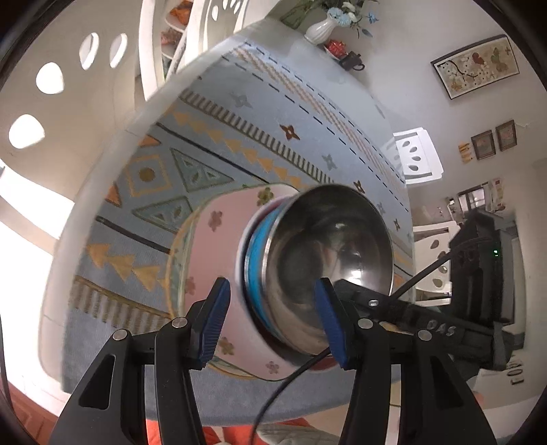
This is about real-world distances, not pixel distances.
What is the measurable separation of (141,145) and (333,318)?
0.789ft

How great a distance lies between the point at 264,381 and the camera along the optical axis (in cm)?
20.3

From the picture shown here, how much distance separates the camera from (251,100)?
1.007 ft

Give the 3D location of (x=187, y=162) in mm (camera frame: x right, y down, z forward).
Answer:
(-96, -76, 219)

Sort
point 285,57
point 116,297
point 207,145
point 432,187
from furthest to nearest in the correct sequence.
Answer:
1. point 432,187
2. point 285,57
3. point 207,145
4. point 116,297

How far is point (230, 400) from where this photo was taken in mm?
173

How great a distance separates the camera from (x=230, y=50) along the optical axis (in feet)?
1.04

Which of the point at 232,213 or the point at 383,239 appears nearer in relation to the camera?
the point at 383,239

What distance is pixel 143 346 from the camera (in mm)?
64

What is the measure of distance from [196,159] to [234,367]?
221 mm

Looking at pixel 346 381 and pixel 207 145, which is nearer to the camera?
pixel 207 145

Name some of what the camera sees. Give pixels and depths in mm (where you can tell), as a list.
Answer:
- blue band [256, 270]
- blue patterned cloth [239, 137]: 271 mm
- small dark teapot [351, 61]: 702 mm

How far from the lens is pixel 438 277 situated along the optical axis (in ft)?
2.23

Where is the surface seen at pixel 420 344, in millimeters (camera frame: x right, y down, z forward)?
(57, 44, 56)

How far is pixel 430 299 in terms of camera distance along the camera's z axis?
68.8cm

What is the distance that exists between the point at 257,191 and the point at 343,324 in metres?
0.15

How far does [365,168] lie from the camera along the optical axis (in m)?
0.49

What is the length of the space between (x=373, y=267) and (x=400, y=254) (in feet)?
1.42
